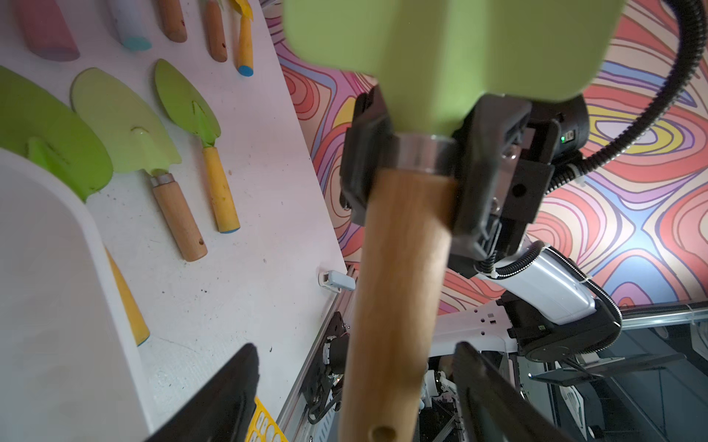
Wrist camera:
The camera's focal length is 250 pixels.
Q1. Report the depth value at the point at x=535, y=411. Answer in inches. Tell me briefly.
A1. The camera sees the point at x=535, y=411 at a depth of 2.5 in.

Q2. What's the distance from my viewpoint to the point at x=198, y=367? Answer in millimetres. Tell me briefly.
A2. The z-distance from the camera to the point at x=198, y=367 is 252 mm.

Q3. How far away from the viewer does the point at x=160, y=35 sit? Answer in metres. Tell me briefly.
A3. The point at x=160, y=35 appears at a camera distance of 0.296 m.

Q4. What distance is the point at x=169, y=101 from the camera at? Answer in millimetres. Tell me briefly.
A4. Along the camera's viewing axis, the point at x=169, y=101 is 276 mm out.

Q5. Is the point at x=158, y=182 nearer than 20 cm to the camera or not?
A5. no

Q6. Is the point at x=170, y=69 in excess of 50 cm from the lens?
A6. no

